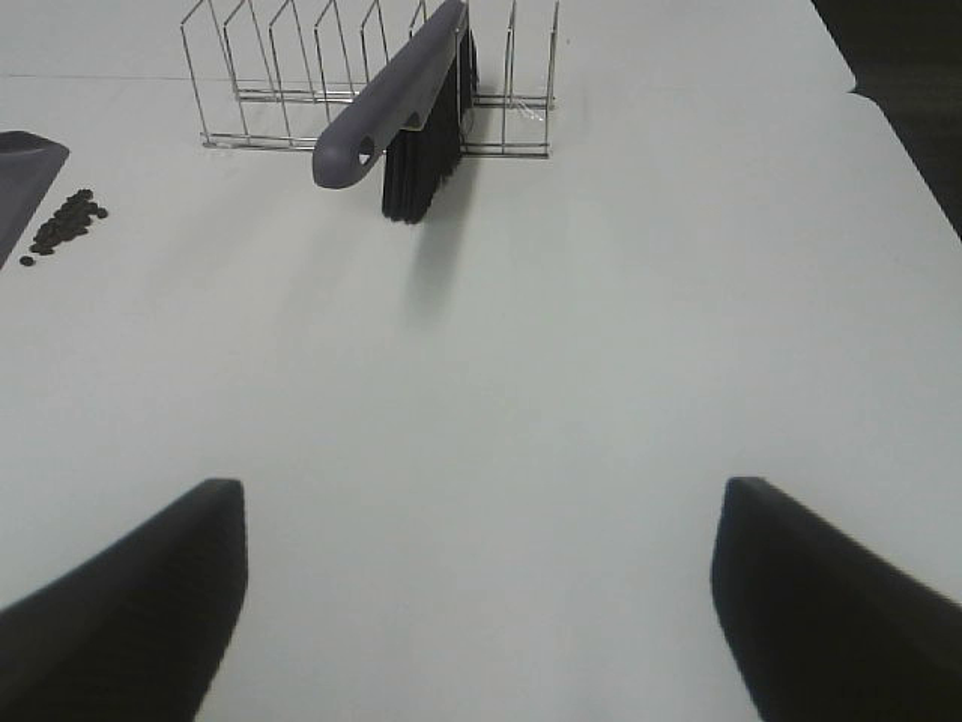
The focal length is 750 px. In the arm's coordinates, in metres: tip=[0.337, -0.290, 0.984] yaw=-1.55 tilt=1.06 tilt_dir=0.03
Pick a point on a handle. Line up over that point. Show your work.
Handle: pixel (396, 101)
Where the gripper would land: below the picture
Gap right in the picture: about -0.049 m
Gap up in the picture: about 0.360 m
Picture right, in the arm's axes = (cos(yaw), sin(yaw)) = (cos(-1.55), sin(-1.55)) = (0.021, -1.000)
Picture up, in the arm's axes = (-sin(yaw), cos(yaw)) = (1.000, 0.021)
Move = gap right * picture right + gap up * picture up = -0.049 * (0.021, -1.000) + 0.360 * (1.000, 0.021) = (0.359, 0.057) m
Target = tip + move = (0.337, -0.290) + (0.359, 0.057) = (0.696, -0.233) m
Length of the move = sqrt(0.359^2 + 0.057^2) = 0.363 m
Already lined up (within 0.02 m)? 0.363 >= 0.02, so no
